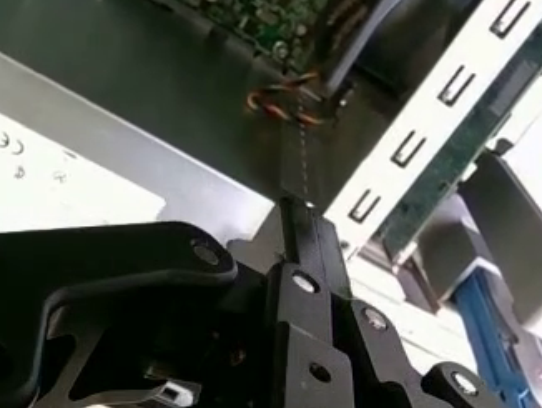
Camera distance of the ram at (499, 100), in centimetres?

about 29.1 centimetres

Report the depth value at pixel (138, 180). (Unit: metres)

about 0.217 metres

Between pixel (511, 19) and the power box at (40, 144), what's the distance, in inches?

about 5.7 inches

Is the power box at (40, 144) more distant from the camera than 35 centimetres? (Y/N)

N

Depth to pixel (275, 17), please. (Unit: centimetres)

about 33.3 centimetres

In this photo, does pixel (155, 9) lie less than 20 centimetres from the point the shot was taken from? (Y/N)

N

